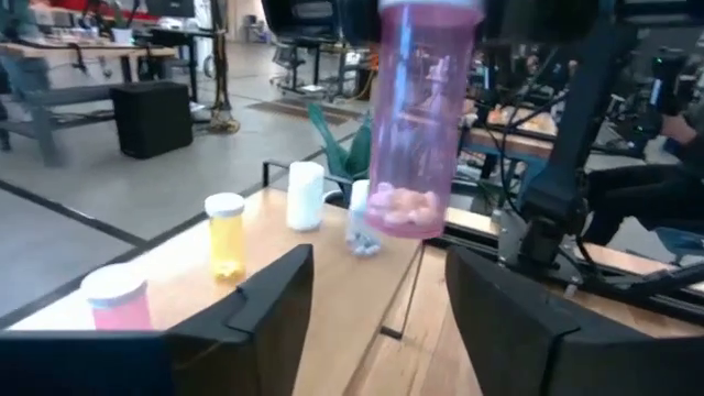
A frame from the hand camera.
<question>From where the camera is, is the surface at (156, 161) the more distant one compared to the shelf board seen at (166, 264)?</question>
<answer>yes</answer>
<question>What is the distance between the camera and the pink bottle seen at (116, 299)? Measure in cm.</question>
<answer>I'd estimate 16.5 cm.</answer>
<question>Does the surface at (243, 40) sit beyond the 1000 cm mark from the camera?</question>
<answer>no</answer>
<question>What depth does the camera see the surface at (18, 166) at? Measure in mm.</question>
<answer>That's 2671 mm.</answer>
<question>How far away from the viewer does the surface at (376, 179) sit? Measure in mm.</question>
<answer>Close to 101 mm.</answer>
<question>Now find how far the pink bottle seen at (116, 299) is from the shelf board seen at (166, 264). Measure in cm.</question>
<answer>About 12.4 cm apart.</answer>
